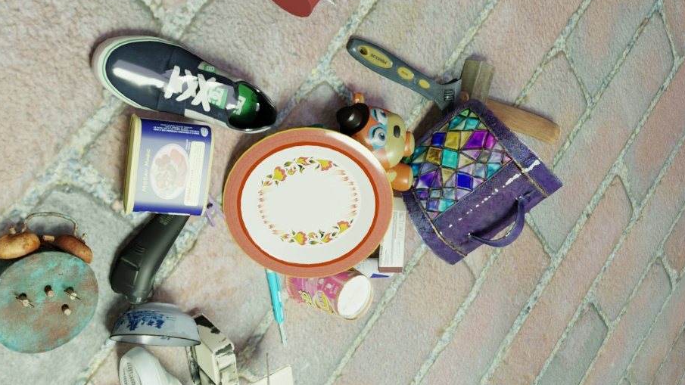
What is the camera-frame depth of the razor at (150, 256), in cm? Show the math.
Edges: (173, 214), (130, 302)
True size across the line of sight ≈ 12.3 cm
Apparent size = √((173 - 130)² + (302 - 214)²) = 98 px
Focal length ≈ 690 px
Distance = focal length × true size / apparent size = 690 × 12.3 / 98 = 86.6 cm
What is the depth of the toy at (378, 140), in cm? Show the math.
Edges: (340, 108), (411, 186)
True size across the line of sight ≈ 15.5 cm
Apparent size = √((411 - 340)² + (186 - 108)²) = 105 px
Distance = focal length × true size / apparent size = 690 × 15.5 / 105 = 101.9 cm
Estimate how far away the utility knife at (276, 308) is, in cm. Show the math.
Edges: (271, 271), (285, 345)
True size across the line of sight ≈ 11.3 cm
Apparent size = √((285 - 271)² + (345 - 271)²) = 75 px
Distance = focal length × true size / apparent size = 690 × 11.3 / 75 = 104.0 cm
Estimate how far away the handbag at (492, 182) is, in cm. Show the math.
Edges: (420, 237), (520, 139)
True size across the line of sight ≈ 21.4 cm
Apparent size = √((520 - 420)² + (237 - 139)²) = 140 px
Distance = focal length × true size / apparent size = 690 × 21.4 / 140 = 105.5 cm
